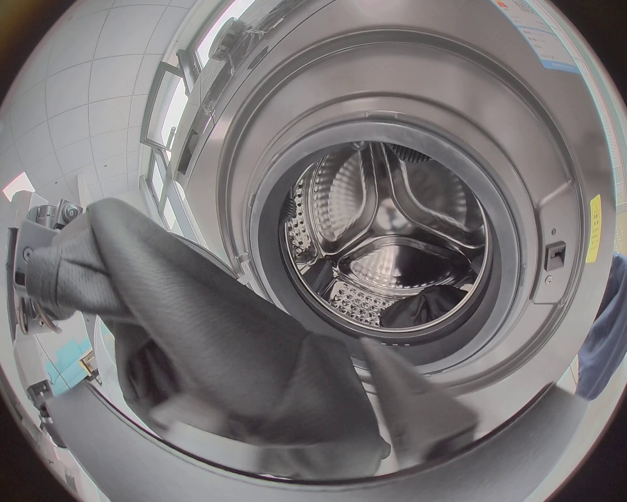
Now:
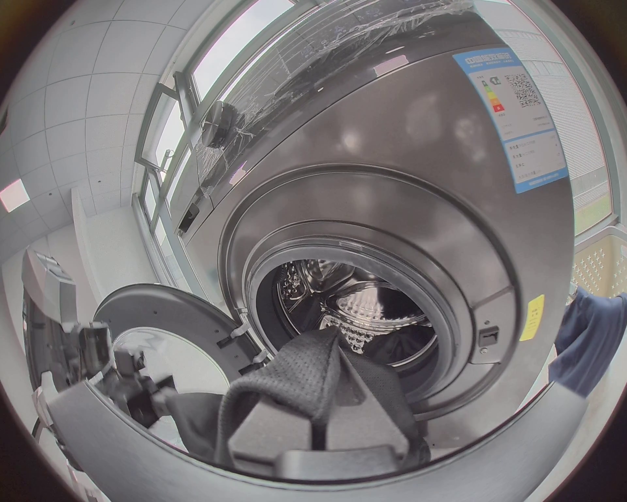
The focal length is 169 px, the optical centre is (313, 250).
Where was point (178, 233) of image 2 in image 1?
[177, 179]
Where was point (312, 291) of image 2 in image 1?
[323, 254]
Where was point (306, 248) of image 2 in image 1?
[326, 132]
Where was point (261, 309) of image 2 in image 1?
[264, 250]
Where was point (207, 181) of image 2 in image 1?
[209, 96]
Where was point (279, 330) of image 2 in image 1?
[286, 282]
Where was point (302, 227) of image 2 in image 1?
[319, 113]
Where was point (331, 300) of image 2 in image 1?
[344, 263]
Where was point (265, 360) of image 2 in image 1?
hidden
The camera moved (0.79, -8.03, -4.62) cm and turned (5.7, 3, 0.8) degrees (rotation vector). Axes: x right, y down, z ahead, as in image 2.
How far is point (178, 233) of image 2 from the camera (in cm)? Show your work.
In image 1: (177, 179)
Lens distortion: too large to triangulate
Depth ≈ 31.8 cm
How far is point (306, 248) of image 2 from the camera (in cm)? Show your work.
In image 1: (326, 132)
Lens distortion: too large to triangulate
Depth ≈ 17.5 cm
